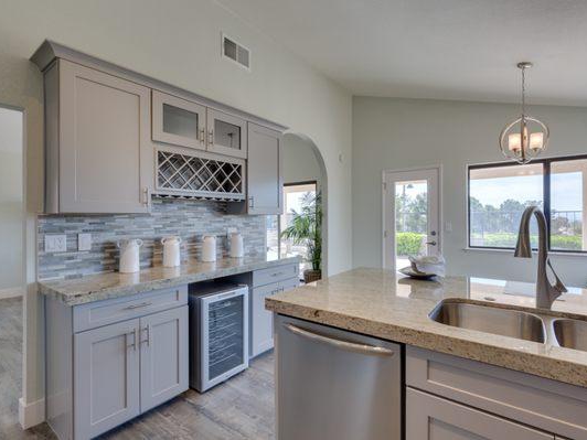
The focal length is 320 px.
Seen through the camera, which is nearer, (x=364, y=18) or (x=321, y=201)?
(x=364, y=18)

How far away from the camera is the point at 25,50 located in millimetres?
2030

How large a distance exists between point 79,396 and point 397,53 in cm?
383

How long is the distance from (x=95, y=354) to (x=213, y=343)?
0.81m

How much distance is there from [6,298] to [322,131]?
557 centimetres

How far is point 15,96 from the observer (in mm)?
2008

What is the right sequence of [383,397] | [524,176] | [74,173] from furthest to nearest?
[524,176]
[74,173]
[383,397]

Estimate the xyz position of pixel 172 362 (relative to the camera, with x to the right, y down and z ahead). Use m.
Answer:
(-0.82, 0.97, 2.22)

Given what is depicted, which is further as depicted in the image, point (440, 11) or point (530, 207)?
point (440, 11)

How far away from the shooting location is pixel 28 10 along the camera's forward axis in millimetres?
2035

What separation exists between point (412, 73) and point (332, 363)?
368cm

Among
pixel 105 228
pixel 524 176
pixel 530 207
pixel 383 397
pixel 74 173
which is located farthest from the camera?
pixel 524 176

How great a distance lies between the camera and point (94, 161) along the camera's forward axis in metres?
2.07

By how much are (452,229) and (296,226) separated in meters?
2.39

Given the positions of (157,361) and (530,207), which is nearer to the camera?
(530,207)

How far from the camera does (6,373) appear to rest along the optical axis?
2726 mm

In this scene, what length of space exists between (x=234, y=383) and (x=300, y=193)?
179 inches

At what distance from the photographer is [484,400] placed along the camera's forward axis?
882 mm

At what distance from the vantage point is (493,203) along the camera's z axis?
4387 mm

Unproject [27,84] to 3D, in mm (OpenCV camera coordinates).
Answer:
(-1633, -834, 2042)

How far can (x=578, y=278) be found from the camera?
385 cm

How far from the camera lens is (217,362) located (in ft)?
8.23

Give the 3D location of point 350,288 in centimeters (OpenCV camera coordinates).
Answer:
(28, 33, 155)
